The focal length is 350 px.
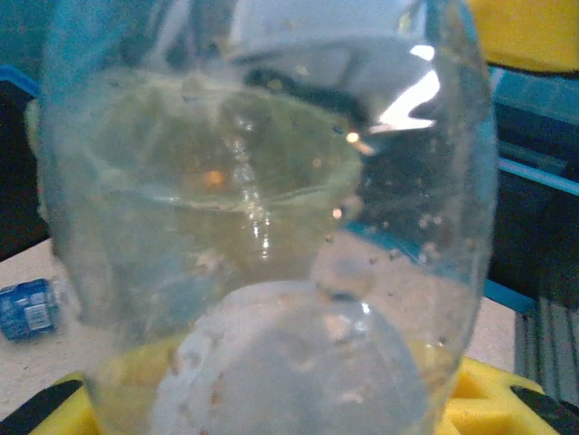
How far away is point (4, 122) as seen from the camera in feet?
1.479

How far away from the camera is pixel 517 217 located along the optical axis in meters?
0.591

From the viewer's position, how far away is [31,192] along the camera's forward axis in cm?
51.6

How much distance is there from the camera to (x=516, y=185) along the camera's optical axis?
57.0 cm

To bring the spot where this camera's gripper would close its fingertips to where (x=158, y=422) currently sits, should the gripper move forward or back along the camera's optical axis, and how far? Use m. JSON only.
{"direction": "back", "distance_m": 0.034}

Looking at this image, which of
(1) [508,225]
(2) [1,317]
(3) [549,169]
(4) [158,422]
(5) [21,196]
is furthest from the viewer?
(1) [508,225]

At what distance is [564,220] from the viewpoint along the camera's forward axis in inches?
21.96

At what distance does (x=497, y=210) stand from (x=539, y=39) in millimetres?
529

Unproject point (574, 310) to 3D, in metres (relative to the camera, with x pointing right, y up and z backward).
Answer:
(0.499, -0.163, -0.611)

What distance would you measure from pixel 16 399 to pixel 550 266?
2.559 ft

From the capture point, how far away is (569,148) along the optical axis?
51.2cm

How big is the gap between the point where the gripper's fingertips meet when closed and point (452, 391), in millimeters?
42

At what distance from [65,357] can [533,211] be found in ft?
2.326

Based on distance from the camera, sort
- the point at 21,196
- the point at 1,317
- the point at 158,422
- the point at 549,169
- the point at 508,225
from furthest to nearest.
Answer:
the point at 508,225 > the point at 549,169 > the point at 21,196 > the point at 1,317 > the point at 158,422

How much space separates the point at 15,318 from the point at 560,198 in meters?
0.762

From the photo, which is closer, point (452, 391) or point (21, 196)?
point (452, 391)

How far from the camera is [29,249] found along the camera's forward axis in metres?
0.539

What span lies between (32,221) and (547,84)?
78.2cm

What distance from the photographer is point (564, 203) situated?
0.546 meters

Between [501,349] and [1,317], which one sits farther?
[501,349]

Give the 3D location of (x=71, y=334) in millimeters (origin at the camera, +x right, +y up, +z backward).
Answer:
(-274, -148, -438)

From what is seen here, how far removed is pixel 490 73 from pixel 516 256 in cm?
31.8

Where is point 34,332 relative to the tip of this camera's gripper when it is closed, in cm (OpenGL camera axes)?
(-29.8, -10.0, -31.4)

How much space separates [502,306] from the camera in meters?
0.600

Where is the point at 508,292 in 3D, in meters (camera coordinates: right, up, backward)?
(0.409, -0.140, -0.649)

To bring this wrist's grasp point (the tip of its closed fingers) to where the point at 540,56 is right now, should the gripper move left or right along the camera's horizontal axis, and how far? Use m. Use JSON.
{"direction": "right", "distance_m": 0.104}
